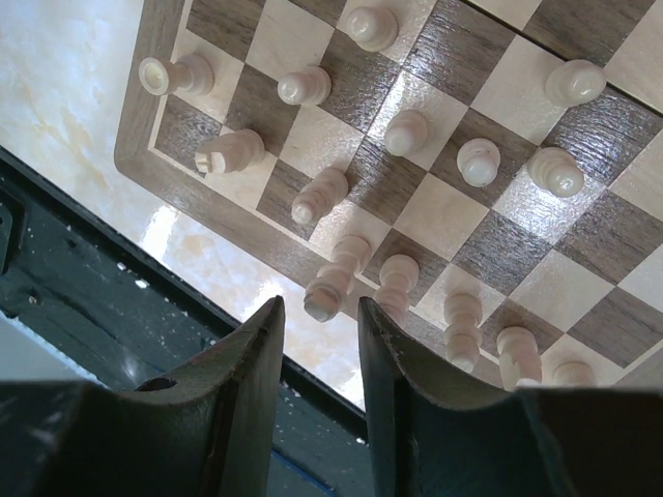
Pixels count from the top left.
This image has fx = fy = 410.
Q: Distance from the end of the fingers to the pale pawn near x=162, y=77, please. Reply in plain English.
A: 4.2 inches away.
